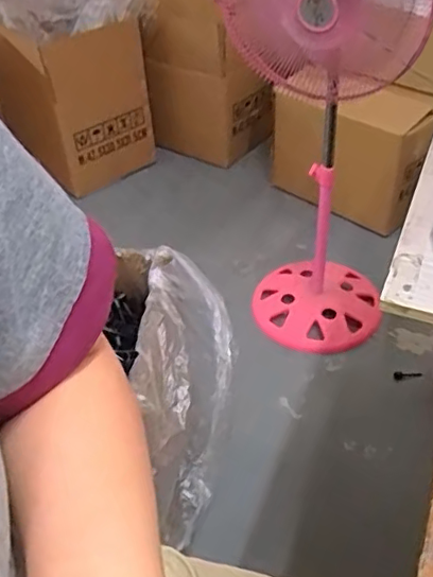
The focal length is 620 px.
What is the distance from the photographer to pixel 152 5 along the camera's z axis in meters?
1.690

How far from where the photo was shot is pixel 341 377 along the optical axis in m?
1.307

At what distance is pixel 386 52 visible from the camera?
101.7 centimetres

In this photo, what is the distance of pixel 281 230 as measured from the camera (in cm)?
169.7

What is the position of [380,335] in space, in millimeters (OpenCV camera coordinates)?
(370, 106, 1363)

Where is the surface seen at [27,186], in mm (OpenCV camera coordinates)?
(-79, -43, 265)

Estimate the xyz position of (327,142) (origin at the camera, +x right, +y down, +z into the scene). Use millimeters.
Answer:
(213, -280, 1175)

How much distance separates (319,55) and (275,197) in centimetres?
77.2

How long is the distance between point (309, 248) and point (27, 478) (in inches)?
55.24

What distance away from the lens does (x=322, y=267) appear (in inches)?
58.60

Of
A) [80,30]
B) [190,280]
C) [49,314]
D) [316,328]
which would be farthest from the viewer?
[80,30]

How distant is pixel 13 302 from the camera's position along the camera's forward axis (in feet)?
0.829

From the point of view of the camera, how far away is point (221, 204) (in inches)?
73.55

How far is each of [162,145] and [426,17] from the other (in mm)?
1198

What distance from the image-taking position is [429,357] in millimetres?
1300

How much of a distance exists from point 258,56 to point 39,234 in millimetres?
889

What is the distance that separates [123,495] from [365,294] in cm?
124.0

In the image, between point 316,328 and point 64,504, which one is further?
point 316,328

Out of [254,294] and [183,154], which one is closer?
[254,294]

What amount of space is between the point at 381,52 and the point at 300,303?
592 mm

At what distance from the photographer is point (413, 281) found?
18.34 inches

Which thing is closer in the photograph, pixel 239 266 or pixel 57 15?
pixel 239 266

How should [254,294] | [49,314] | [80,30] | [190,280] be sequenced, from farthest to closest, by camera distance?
[80,30], [254,294], [190,280], [49,314]
